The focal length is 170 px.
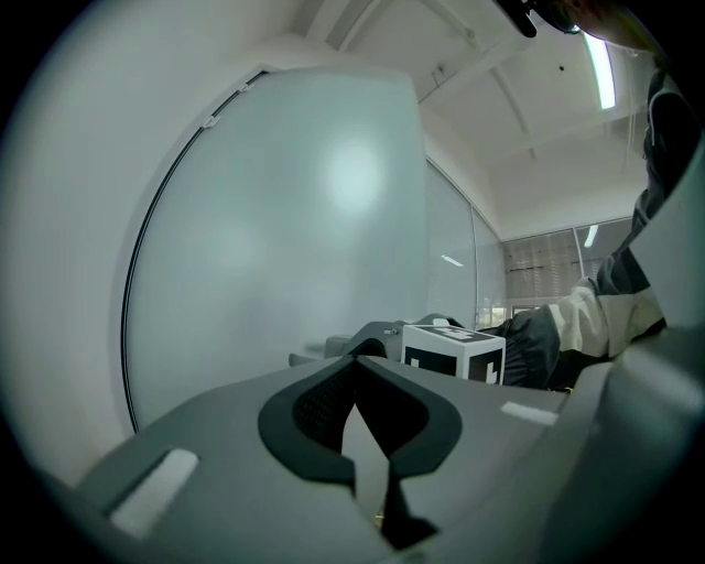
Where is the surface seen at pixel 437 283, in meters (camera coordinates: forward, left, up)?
(0.949, -0.515, -0.025)

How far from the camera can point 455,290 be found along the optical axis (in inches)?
41.89

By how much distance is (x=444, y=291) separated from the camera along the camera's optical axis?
38.91 inches

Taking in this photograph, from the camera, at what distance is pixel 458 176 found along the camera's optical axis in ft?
4.25

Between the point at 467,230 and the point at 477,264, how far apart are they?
331 millimetres

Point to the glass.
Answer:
(275,242)

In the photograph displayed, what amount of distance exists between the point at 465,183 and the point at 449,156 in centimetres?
31.0

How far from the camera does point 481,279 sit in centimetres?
135.8

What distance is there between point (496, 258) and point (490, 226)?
40.0 centimetres

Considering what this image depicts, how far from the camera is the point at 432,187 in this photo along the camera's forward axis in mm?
1014

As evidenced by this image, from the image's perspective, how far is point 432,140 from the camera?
3.714ft

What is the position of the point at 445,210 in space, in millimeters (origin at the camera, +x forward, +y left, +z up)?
(1074, -673, 503)

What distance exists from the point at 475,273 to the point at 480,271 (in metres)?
0.15

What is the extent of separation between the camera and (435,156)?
1101 millimetres

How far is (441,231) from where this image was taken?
1008 mm
